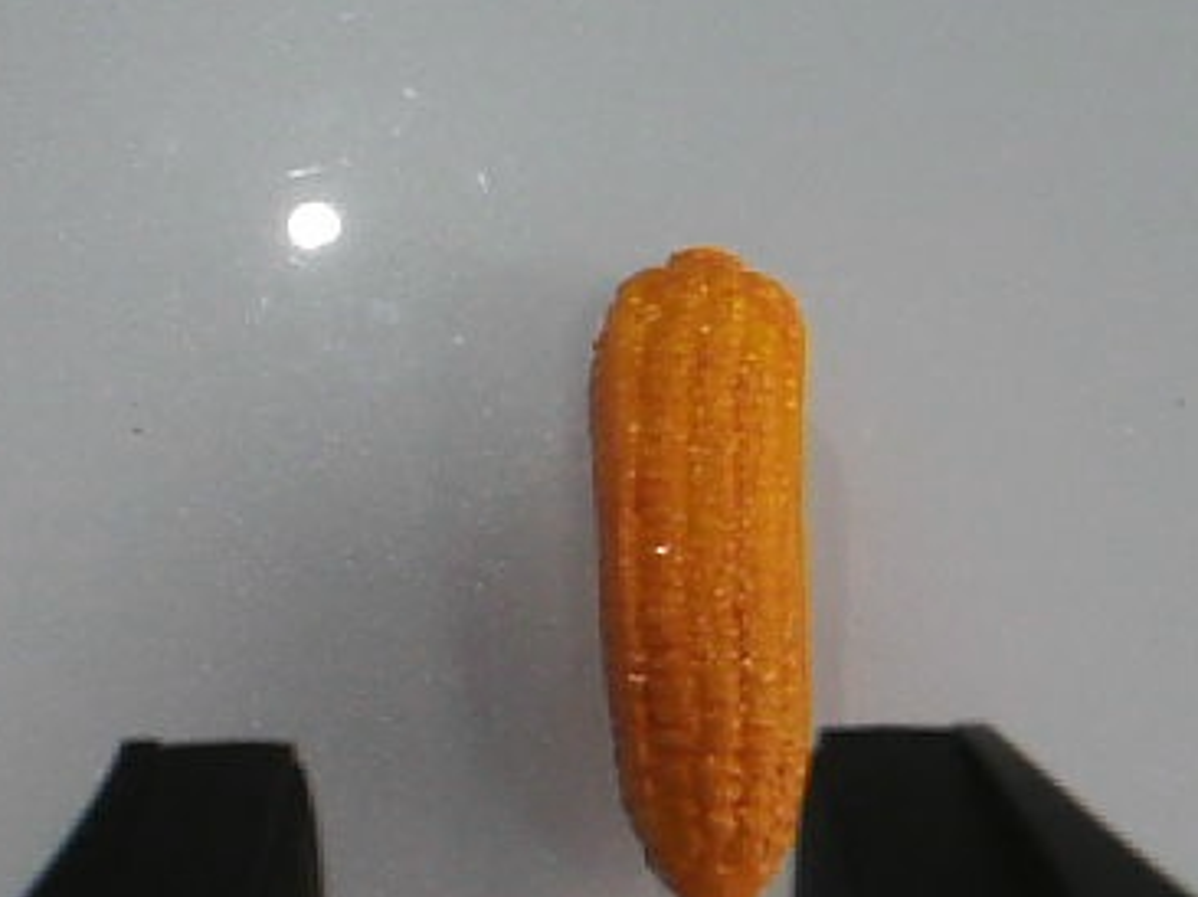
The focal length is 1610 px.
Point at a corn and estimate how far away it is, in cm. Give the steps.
Location: (702, 355)
Edge pixels: (602, 589), (802, 585)
Apparent size = sqrt((802 - 602)**2 + (589 - 585)**2) = 200 px
Actual size ~ 3.9 cm
Depth = focal length * actual size / apparent size = 1610 * 3.9 / 200 = 31.4 cm
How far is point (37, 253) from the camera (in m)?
0.40
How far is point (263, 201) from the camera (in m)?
0.40
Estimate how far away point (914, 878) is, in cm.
9.7
